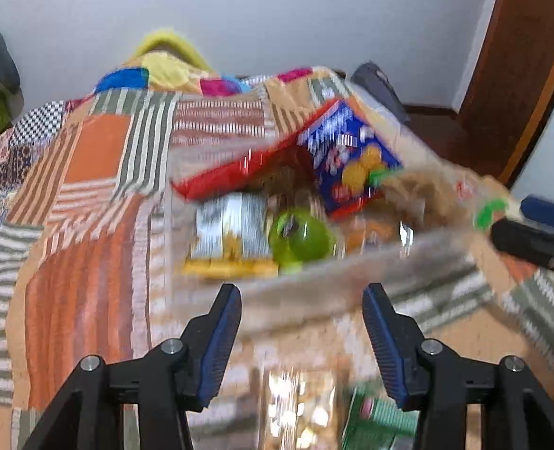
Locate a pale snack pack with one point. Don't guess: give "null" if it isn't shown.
(232, 237)
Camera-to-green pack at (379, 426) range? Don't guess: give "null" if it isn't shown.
Its depth is about 14.0 cm.
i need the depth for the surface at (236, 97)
I'd say 58.9 cm.
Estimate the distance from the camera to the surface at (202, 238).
Close to 20.3 cm.
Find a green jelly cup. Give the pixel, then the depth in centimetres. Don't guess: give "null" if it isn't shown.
(300, 238), 19.8 cm
